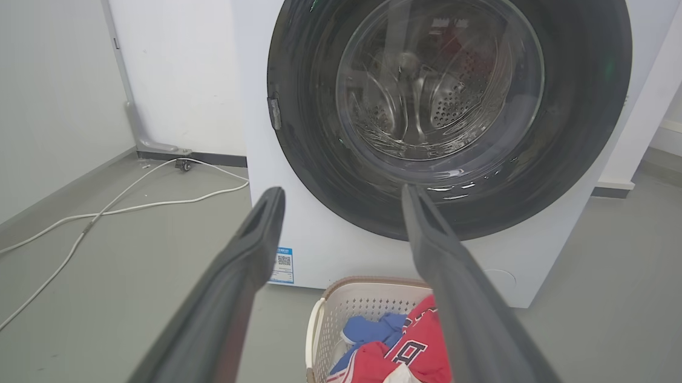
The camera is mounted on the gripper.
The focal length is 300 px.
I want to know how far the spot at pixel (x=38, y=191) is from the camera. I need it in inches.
34.6

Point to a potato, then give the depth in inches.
No potato in this image.

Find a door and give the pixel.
(x=311, y=146)

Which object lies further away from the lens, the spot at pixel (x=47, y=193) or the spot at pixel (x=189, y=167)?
spot at pixel (x=189, y=167)

